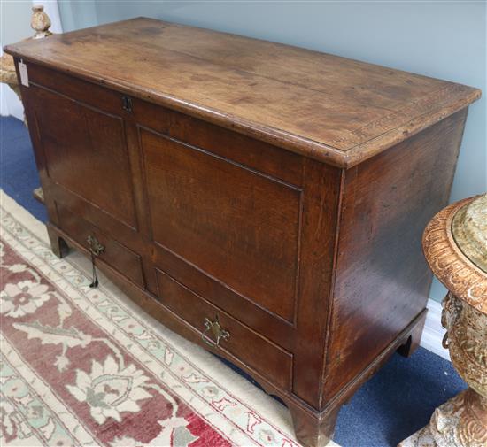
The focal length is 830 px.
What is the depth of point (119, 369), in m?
2.459
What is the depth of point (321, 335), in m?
1.979
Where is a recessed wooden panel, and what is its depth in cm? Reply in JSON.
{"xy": [225, 220], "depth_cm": 208.1}
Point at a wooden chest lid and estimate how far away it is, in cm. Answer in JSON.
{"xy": [256, 85], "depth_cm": 210.1}
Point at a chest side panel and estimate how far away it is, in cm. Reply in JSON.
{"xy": [388, 245], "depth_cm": 205.3}
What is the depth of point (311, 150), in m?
1.777
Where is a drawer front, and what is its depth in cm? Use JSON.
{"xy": [235, 331], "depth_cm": 223.4}
